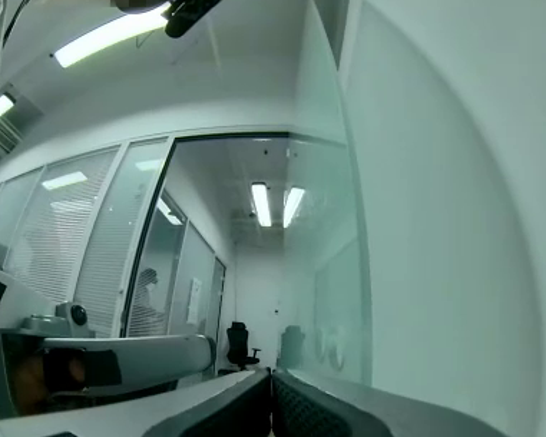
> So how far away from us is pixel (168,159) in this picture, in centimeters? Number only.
142
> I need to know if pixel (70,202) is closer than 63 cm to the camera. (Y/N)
N.
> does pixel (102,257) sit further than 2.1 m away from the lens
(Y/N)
N.
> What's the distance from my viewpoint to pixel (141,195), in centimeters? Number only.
127
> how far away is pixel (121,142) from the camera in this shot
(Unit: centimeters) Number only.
153
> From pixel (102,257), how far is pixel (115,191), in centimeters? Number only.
48
